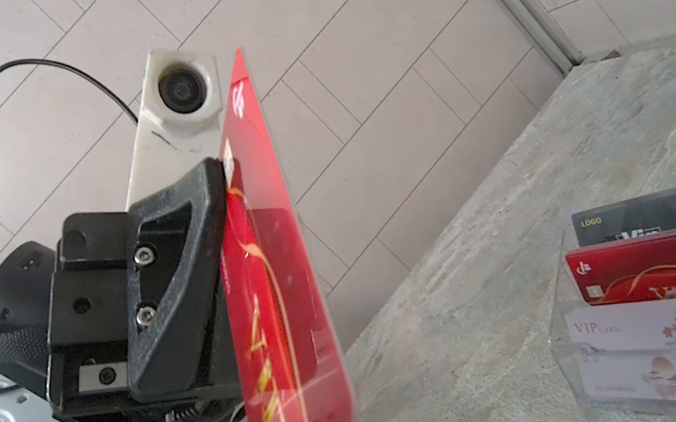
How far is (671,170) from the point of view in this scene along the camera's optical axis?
50.0 centimetres

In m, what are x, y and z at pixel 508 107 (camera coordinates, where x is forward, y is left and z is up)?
(0.818, -0.256, 0.149)

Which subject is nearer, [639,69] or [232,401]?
[232,401]

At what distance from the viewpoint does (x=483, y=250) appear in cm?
63.3

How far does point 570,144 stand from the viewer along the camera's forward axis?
0.646m

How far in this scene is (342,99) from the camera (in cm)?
75.2

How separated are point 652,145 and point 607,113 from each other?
0.331ft

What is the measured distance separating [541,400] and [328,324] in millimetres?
404

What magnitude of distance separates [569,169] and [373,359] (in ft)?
1.021

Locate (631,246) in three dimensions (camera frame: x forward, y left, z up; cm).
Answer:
(38.0, -19.9, -2.2)

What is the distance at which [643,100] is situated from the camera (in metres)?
0.598

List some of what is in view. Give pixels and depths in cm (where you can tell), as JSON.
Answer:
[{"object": "black card", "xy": [637, 221], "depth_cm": 39.6}, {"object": "clear acrylic box", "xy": [657, 319]}]

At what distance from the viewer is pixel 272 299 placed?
0.099 metres

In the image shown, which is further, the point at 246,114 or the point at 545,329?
the point at 545,329

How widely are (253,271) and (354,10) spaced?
2.272ft

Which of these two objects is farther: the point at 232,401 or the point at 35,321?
the point at 35,321

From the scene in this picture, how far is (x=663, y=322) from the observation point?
0.353 metres

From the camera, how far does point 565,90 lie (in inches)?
29.08
